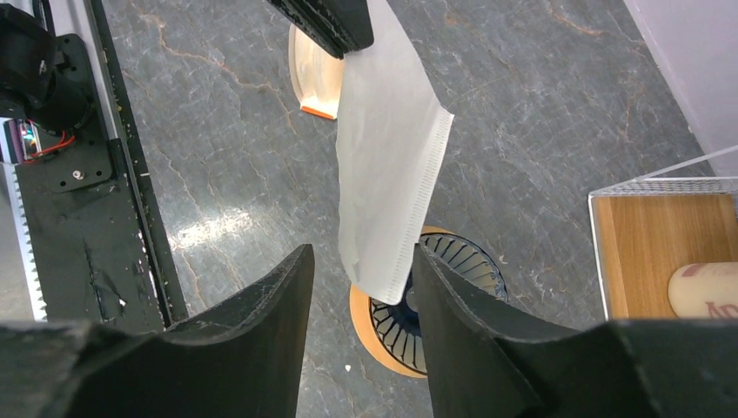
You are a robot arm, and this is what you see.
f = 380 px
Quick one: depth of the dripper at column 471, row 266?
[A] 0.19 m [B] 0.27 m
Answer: [B] 0.27 m
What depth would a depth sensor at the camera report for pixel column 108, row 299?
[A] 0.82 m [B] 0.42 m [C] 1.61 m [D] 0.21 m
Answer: [B] 0.42 m
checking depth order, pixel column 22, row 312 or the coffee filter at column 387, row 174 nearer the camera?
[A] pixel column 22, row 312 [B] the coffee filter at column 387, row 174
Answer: [B] the coffee filter at column 387, row 174
